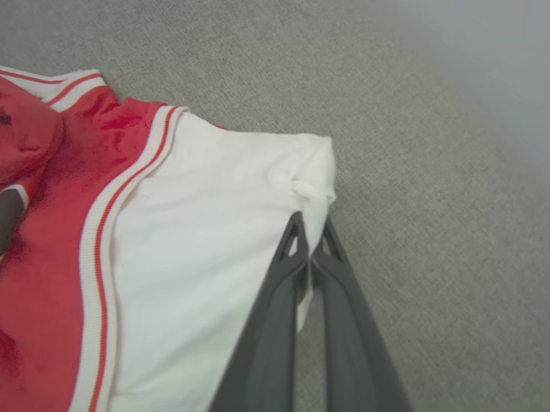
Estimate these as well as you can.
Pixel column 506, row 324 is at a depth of 16 centimetres.
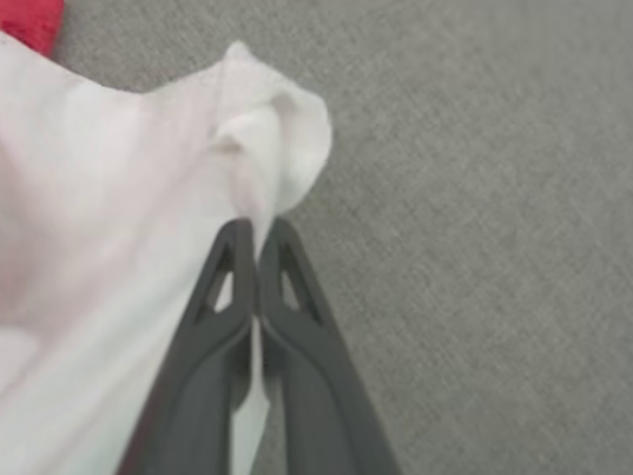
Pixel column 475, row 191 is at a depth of 19 centimetres.
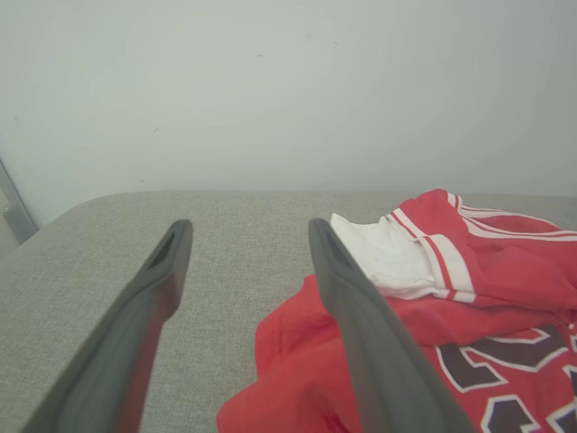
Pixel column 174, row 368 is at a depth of 19 centimetres.
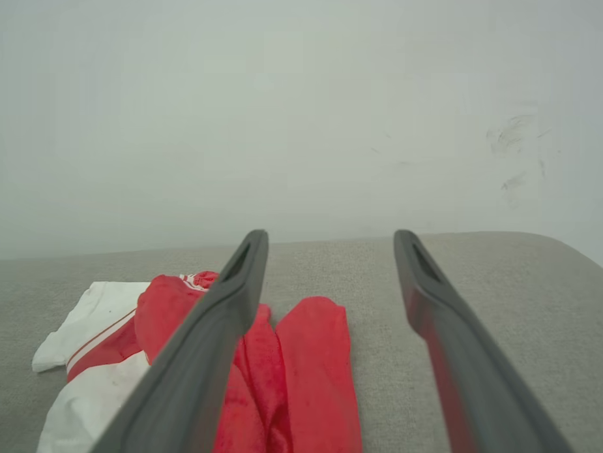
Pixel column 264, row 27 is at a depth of 51 centimetres.
